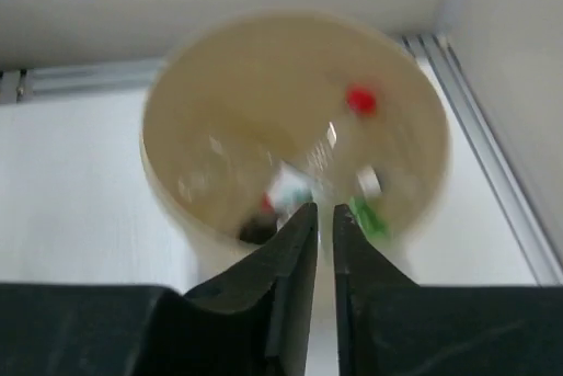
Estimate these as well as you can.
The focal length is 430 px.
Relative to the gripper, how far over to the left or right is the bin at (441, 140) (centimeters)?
9 centimeters to the right, roughly.

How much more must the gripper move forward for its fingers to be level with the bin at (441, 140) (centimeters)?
Close to 15 centimeters.

